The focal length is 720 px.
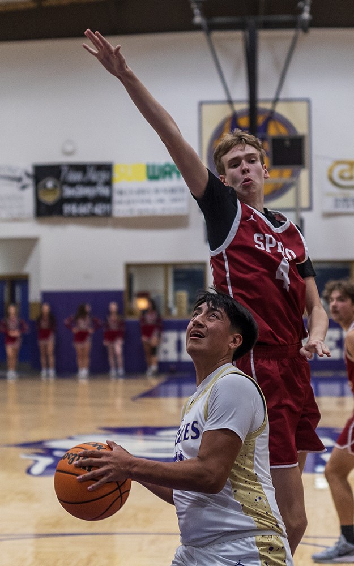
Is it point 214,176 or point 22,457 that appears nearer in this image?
point 214,176

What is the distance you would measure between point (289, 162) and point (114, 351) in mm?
6726

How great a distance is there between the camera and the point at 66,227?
1858 cm

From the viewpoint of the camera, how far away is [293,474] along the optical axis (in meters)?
2.71

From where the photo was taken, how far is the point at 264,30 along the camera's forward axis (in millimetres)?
18156

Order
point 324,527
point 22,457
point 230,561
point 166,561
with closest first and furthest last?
point 230,561 < point 166,561 < point 324,527 < point 22,457

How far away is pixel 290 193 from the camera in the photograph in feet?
58.0

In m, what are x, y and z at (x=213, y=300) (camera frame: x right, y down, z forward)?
(0.12, 0.06, 2.40)

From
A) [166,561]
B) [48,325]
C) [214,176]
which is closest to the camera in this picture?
[214,176]

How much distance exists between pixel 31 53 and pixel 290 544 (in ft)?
59.0

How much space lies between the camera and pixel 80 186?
1838 cm

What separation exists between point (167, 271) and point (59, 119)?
191 inches

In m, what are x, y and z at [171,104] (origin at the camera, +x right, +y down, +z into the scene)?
(-0.13, -4.58, 18.48)

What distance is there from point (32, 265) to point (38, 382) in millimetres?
3784

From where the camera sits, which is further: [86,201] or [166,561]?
[86,201]

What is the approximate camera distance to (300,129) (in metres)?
18.1

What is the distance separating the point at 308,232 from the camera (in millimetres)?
18062

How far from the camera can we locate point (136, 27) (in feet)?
60.6

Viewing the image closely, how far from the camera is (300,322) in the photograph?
9.54 feet

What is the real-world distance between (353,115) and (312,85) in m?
1.28

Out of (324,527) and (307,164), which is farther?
(307,164)

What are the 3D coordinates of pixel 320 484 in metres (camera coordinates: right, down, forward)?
(1.17, 1.64, 5.87)

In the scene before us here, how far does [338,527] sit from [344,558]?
586mm
